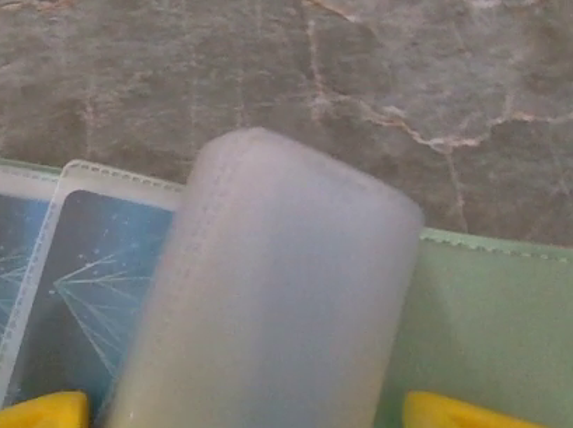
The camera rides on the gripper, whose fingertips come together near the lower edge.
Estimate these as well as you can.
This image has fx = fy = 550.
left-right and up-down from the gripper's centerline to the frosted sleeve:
Right: 0.003 m, up: 0.023 m
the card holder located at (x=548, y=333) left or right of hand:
Right
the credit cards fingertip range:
0.057 m
